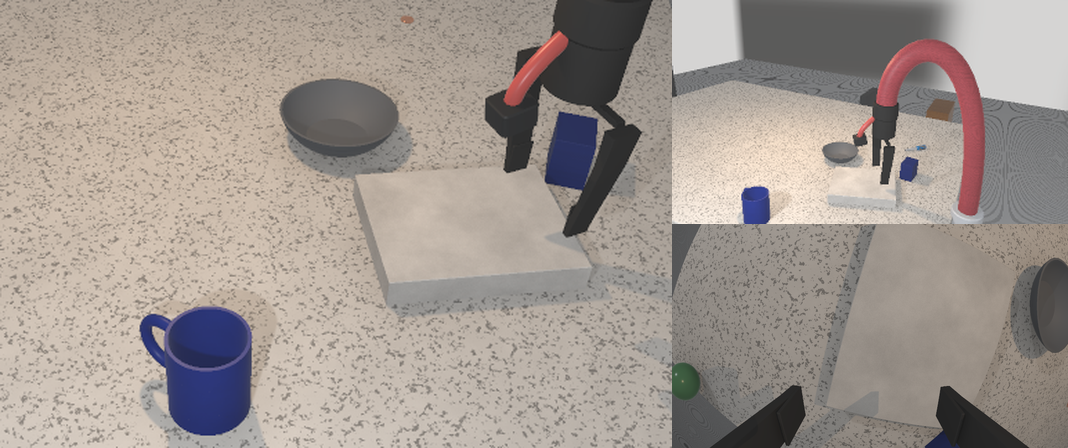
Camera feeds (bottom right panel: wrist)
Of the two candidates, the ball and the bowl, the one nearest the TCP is the ball.
